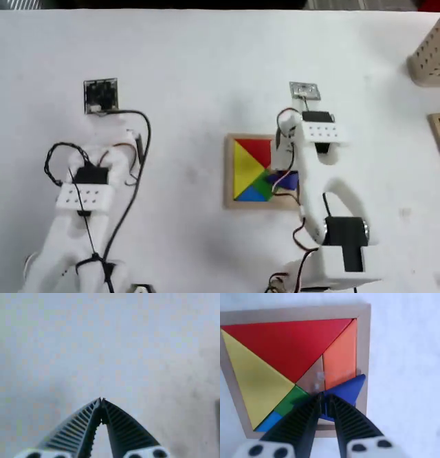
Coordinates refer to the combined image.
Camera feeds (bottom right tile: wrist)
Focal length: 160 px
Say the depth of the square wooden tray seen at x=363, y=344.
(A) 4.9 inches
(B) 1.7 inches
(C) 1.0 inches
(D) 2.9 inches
(A) 4.9 inches
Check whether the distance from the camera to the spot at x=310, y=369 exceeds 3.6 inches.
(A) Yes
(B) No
(A) Yes
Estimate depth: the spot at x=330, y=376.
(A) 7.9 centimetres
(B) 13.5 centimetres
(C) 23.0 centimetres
(B) 13.5 centimetres
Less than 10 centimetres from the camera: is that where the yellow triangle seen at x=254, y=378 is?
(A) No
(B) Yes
(A) No
